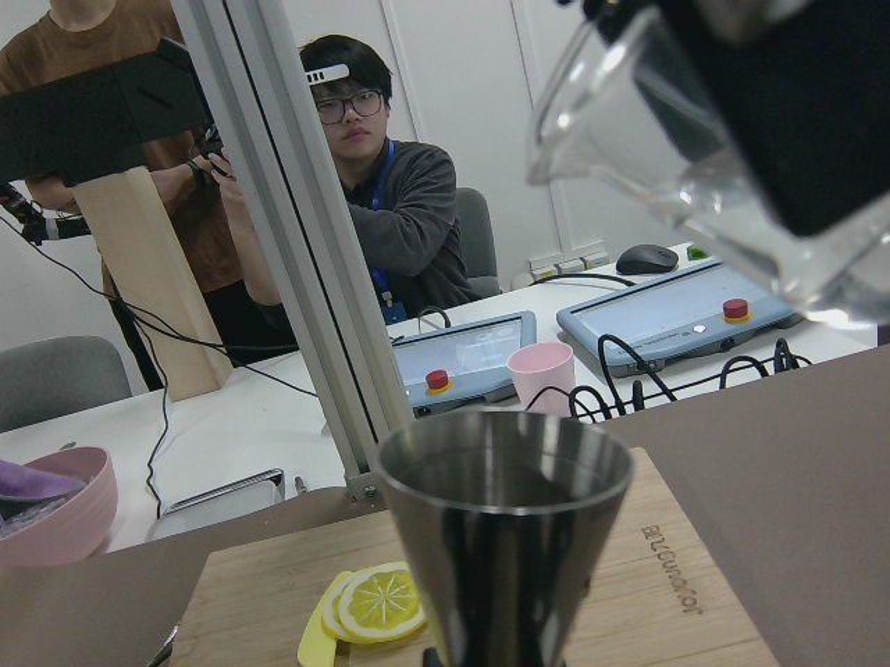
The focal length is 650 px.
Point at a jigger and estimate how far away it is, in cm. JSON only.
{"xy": [502, 513], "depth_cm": 9.2}
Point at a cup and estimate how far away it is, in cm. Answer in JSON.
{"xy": [654, 124], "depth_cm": 12.3}
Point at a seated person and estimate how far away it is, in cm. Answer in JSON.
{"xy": [405, 210], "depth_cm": 118.9}
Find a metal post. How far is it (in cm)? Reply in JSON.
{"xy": [292, 250], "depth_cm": 44.4}
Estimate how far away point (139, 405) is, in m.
1.188
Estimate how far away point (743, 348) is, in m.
0.788
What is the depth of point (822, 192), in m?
0.103
